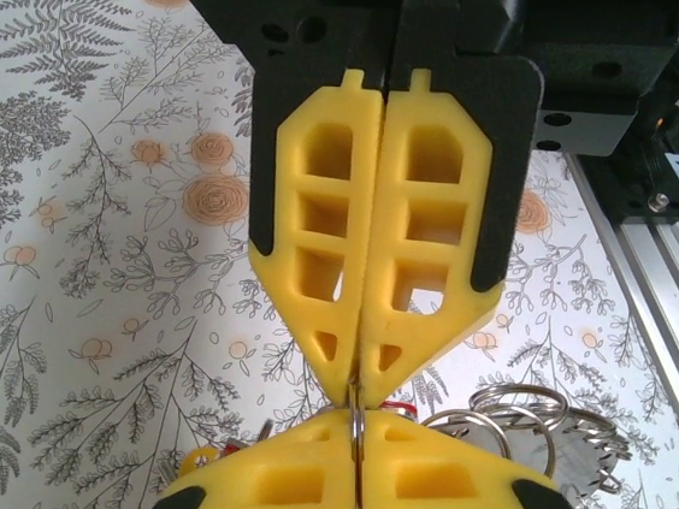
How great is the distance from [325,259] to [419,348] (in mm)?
26

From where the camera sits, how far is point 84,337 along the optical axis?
230 mm

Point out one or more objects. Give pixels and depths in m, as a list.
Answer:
- rail (672, 296): 0.300 m

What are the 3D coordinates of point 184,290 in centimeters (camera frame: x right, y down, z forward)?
(-8.2, 1.9, 25.1)

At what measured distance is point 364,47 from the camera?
87mm

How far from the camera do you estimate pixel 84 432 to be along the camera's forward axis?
0.683ft

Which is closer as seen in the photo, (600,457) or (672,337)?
(600,457)

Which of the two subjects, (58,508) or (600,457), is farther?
(600,457)

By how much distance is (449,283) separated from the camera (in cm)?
8.4

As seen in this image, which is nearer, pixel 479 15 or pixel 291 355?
pixel 479 15

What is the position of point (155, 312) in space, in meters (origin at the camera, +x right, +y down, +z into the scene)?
(-0.095, 0.030, 0.243)

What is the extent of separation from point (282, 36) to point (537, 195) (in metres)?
0.268

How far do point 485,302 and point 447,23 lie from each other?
0.048 meters

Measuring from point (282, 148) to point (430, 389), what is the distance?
0.610 ft

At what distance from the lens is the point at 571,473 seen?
0.226 m

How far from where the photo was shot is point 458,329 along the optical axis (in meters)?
0.085

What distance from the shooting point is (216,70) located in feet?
1.137

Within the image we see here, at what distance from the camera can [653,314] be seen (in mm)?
291
